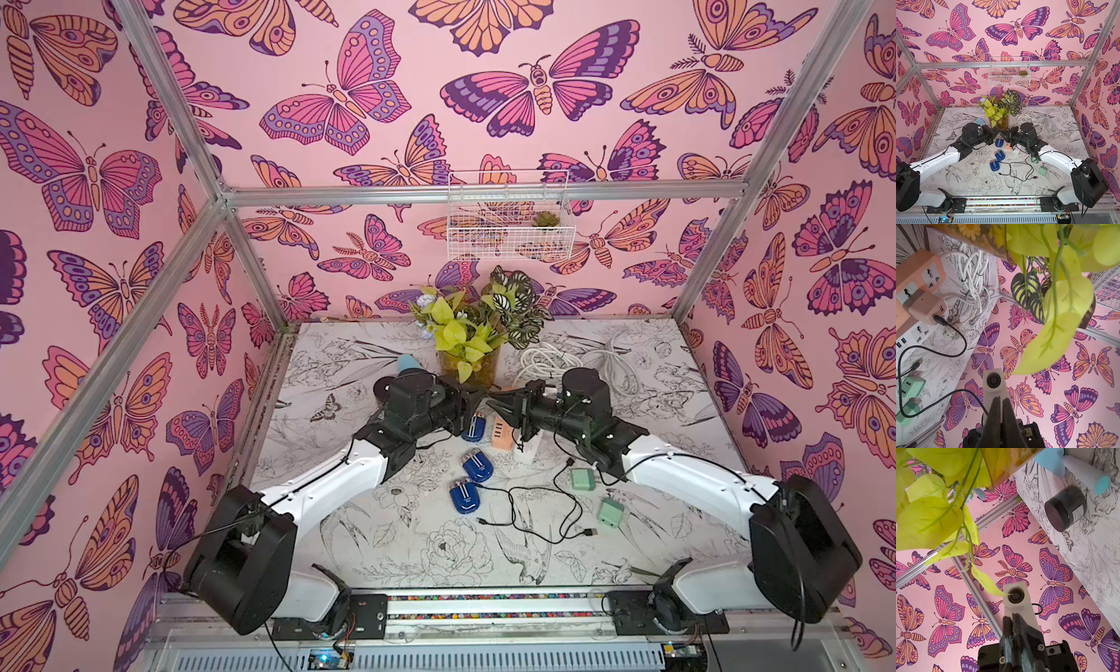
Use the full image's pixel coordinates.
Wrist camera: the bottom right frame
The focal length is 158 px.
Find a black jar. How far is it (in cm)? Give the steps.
Pixel: (1066, 508)
Edges: (1056, 494), (1073, 517)
Size in pixels = √((1073 - 1056)² + (517 - 494)²) = 29 px
Physical size ≈ 5.6 cm
Depth = focal length × physical size / size in pixels = 158 × 5.6 / 29 = 30.5 cm
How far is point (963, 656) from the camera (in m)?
0.710
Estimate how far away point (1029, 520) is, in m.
0.756
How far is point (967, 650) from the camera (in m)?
0.712
